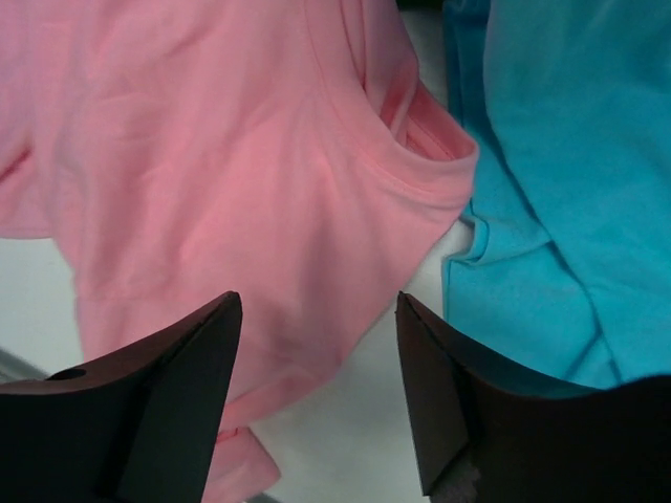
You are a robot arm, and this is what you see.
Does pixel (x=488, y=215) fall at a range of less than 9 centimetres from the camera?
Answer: No.
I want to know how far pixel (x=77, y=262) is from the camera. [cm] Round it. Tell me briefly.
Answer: From the lens, pixel (x=77, y=262) is about 22 centimetres away.
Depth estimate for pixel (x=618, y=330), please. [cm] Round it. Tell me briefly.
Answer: Pixel (x=618, y=330) has a depth from the camera of 18 centimetres.
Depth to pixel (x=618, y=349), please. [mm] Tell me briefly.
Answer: Seen from the camera, pixel (x=618, y=349) lies at a depth of 184 millimetres.
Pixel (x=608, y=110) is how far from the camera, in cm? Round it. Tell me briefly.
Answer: Pixel (x=608, y=110) appears at a camera distance of 17 centimetres.
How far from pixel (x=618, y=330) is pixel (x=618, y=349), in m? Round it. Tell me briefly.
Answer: distance from pixel (x=618, y=349) to pixel (x=618, y=330) is roughly 0.01 metres
